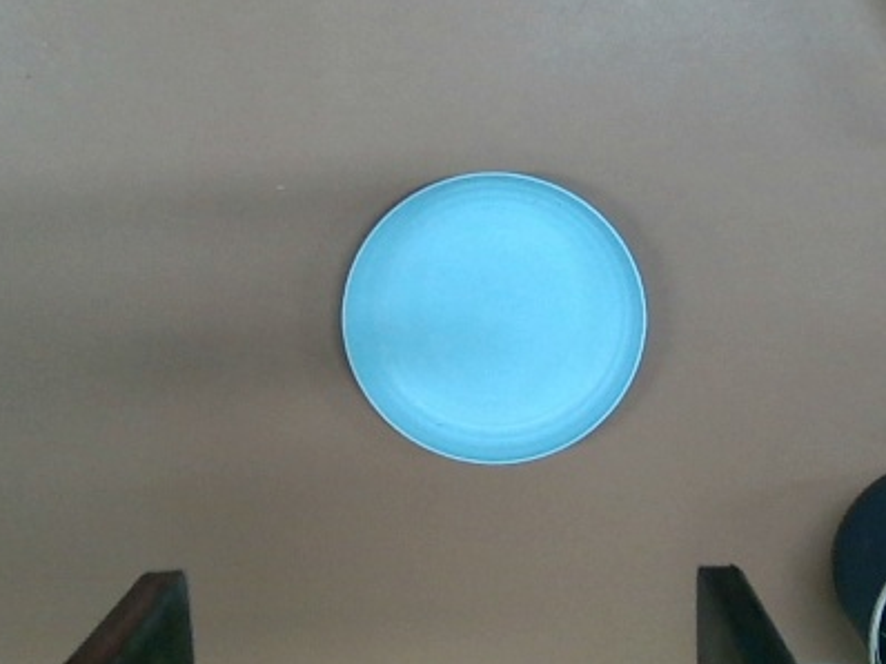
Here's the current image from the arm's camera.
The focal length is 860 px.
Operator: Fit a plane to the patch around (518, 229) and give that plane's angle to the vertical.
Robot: about 89 deg
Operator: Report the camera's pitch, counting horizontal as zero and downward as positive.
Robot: about 73 deg
